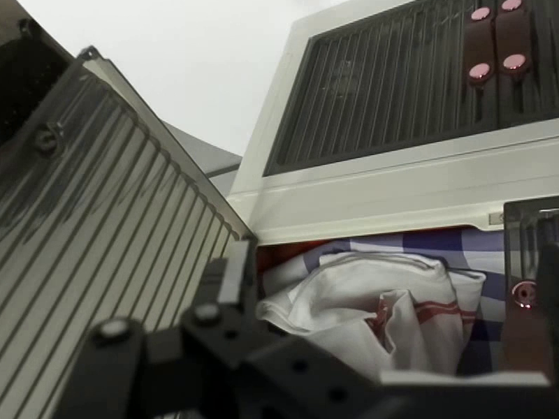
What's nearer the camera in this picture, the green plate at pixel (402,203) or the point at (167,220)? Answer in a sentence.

I don't see a green plate.

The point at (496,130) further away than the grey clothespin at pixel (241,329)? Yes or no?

This image doesn't seem to have a grey clothespin in it.

